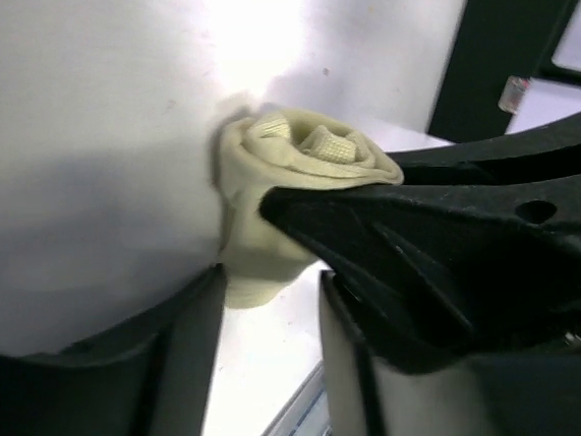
Is the point at column 33, row 433 more remote from the camera than the point at column 426, row 101? Write 1 for yes and 0 for no. 0
Let me know how far beyond the point at column 136, row 41 the point at column 321, row 127 sits along the viewing direction. I need it in centimetres. Roughly is fine. 4cm
camera to the point at column 361, row 276 distance pls
I need it in centimetres. Roughly is fine. 13cm
Which one is less deep in the scene, the point at column 508, row 89 or the point at column 282, row 125? The point at column 282, row 125
how far away is the point at column 33, row 433 from the point at column 426, row 101
I need it in centimetres. Roughly is fine. 38cm
Between the point at column 136, row 41 and the point at column 508, row 89, how far is it, in centimetres? Roughly is fine. 37cm
